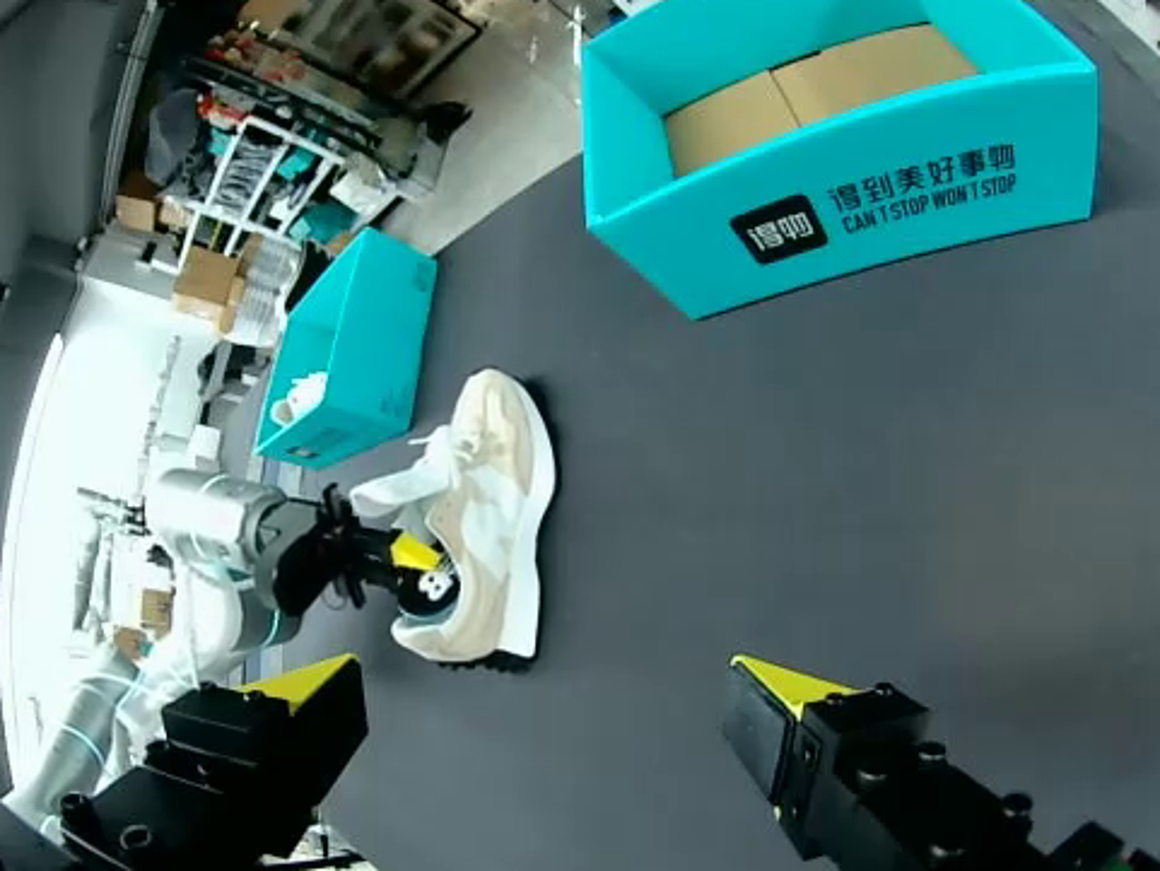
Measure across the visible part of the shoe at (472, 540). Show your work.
Real size ~ 20.8 cm
Edges: (438, 430), (507, 649)
Apparent size = sqrt((507 - 438)**2 + (649 - 430)**2) = 230 px
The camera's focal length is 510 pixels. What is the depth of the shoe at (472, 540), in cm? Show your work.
Distance = focal length * real size / apparent size = 510 * 20.8 / 230 = 46.1 cm
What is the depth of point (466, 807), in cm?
46.4
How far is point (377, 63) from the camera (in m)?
3.725
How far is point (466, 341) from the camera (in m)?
0.640
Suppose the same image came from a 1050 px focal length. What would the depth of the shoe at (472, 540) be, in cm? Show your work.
Distance = focal length * real size / apparent size = 1050 * 20.8 / 230 = 95.0 cm
